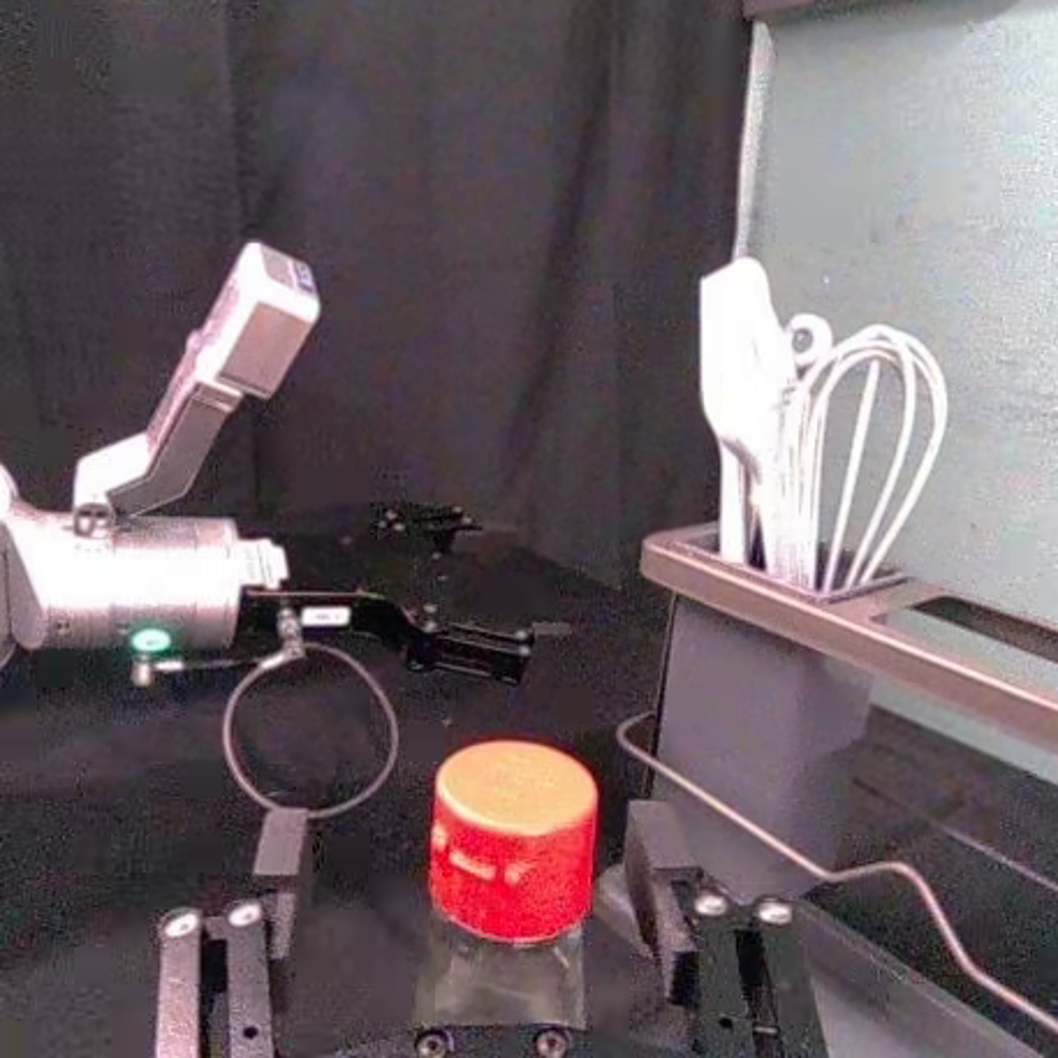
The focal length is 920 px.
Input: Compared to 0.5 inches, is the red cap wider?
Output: yes
